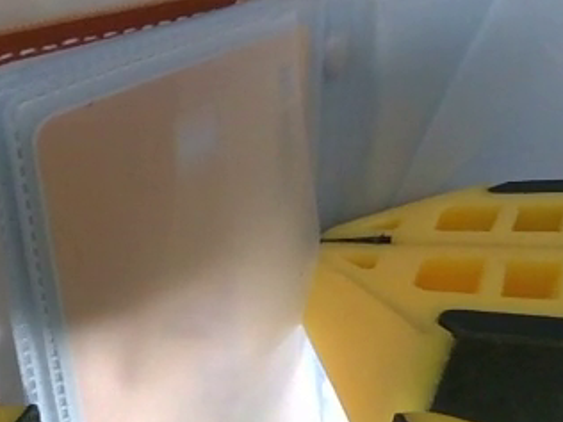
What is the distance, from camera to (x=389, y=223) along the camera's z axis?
0.132 metres

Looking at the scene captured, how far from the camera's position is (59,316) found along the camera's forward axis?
0.088m

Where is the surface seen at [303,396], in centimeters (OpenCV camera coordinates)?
(0.4, 3.7, 14.1)

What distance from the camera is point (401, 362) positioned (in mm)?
106

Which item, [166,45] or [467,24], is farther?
[467,24]

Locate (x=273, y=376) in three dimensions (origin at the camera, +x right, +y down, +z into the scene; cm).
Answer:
(-0.2, 3.0, 13.0)

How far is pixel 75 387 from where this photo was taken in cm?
9.4

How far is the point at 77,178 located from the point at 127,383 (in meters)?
0.034

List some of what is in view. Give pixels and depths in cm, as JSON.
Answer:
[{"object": "tan credit card", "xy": [170, 271], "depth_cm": 10.1}]

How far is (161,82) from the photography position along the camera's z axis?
90 mm

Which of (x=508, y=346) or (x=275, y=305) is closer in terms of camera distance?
(x=508, y=346)

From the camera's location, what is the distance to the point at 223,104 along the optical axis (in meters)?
0.101

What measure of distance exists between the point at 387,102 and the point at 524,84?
44mm

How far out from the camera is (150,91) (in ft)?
0.292

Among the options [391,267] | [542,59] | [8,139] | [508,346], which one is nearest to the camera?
[8,139]

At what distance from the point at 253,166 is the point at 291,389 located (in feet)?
0.163

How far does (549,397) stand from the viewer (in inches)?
3.85

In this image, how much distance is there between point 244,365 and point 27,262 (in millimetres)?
51
